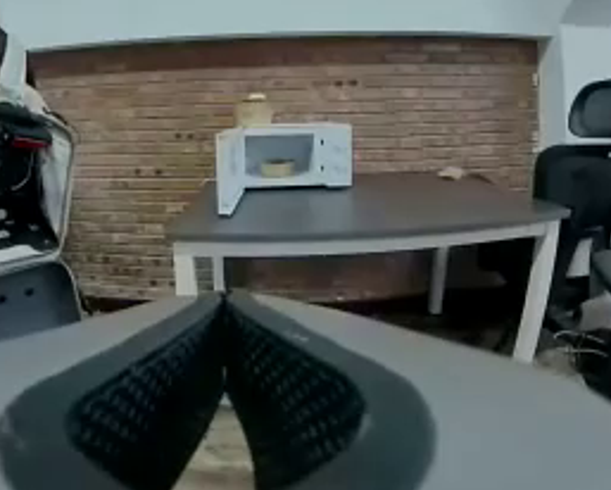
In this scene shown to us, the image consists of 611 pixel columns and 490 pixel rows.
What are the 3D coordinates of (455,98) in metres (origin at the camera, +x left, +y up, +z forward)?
(-0.743, 0.649, 1.609)

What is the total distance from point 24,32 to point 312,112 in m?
1.455

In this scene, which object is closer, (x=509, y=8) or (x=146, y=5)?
(x=146, y=5)

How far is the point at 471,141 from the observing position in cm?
168.9

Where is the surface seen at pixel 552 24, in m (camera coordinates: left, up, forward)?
(-1.252, 0.927, 1.394)

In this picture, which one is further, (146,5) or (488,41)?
(488,41)

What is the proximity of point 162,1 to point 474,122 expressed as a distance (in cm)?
157.8

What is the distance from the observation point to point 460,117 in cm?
164.3

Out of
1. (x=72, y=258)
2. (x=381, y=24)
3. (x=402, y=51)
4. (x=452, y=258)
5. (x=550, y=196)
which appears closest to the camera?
(x=550, y=196)

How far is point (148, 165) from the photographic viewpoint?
1.571m

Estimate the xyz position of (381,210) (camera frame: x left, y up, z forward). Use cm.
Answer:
(-23.3, 9.9, 112.4)

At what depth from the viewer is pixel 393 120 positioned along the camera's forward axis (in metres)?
1.614

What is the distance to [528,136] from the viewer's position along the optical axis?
5.627ft

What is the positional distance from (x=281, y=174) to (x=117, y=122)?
2.781 feet

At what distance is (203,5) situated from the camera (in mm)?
1222

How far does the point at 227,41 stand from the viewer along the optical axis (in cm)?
140.2

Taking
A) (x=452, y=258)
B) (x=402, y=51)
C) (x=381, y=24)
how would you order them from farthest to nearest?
(x=452, y=258) → (x=402, y=51) → (x=381, y=24)

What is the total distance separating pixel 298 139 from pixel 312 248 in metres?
0.666

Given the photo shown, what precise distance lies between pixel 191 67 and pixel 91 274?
47.45 inches

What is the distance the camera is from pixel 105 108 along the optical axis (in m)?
1.449

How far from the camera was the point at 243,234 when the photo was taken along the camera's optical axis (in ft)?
3.036

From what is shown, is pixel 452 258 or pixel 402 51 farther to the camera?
pixel 452 258

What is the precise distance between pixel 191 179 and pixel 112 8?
0.883 metres
